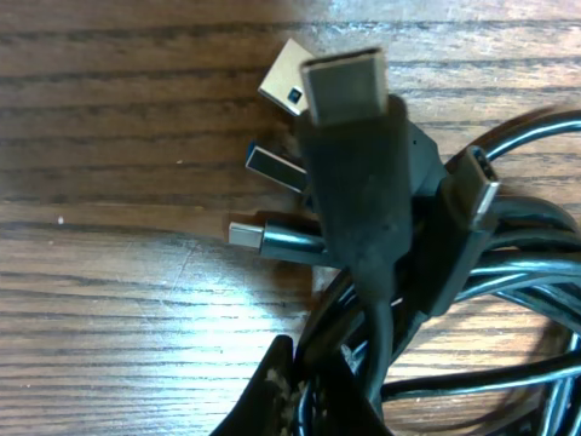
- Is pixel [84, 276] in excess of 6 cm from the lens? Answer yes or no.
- Yes.
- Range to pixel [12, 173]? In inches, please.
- Approximately 3.2 in.
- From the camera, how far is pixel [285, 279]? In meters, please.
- Approximately 0.101 m.
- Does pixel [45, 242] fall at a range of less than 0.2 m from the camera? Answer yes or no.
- Yes.
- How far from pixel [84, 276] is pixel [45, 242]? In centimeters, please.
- Approximately 1.1 cm.
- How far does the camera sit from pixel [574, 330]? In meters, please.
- Approximately 0.102 m.
